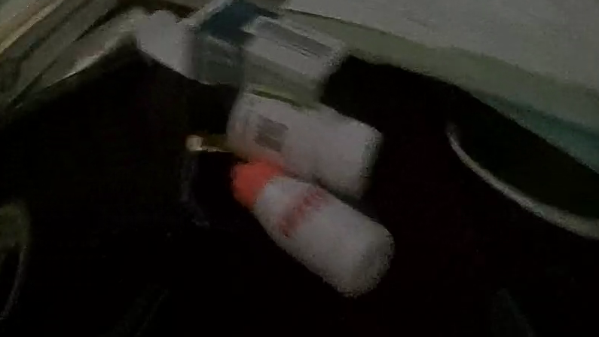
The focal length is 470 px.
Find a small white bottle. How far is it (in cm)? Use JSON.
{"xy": [330, 237], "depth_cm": 15.0}
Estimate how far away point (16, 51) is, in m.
0.197
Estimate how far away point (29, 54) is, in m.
0.205
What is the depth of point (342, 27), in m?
0.224
